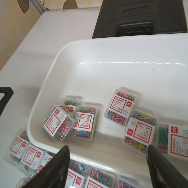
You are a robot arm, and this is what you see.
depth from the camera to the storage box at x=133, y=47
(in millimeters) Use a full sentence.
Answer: The distance from the camera to the storage box at x=133, y=47 is 244 mm.
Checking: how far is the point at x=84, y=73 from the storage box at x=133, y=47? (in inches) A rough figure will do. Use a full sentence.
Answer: The straight-line distance between the point at x=84, y=73 and the storage box at x=133, y=47 is 6 in.
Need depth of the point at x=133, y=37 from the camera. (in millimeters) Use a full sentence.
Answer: Looking through the camera, the point at x=133, y=37 is about 228 mm away.
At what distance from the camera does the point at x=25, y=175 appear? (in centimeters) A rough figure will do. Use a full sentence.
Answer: The estimated depth of the point at x=25, y=175 from the camera is 27 cm.
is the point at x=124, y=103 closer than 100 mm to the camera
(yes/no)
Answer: No.
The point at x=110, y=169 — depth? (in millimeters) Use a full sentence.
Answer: The point at x=110, y=169 sits 149 mm from the camera.
